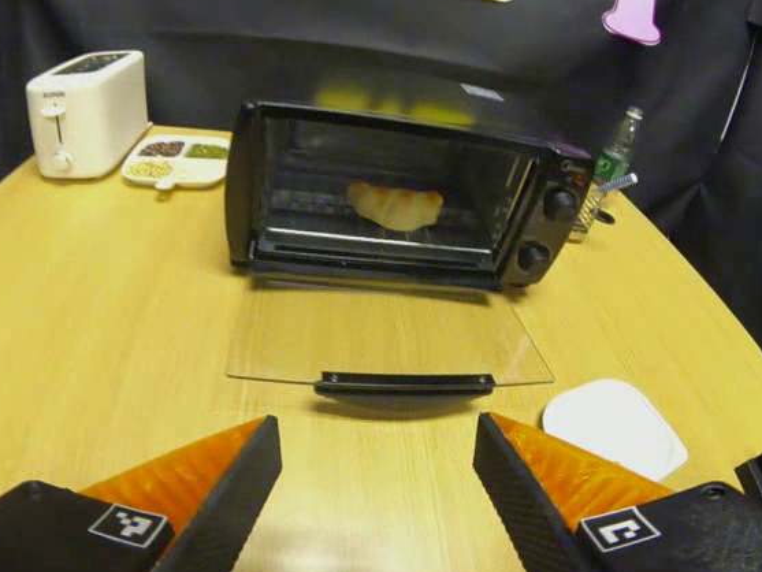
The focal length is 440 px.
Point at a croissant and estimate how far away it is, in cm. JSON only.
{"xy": [402, 211], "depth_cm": 44.0}
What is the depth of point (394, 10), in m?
0.683
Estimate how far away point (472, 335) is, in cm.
40.3
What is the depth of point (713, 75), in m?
0.785
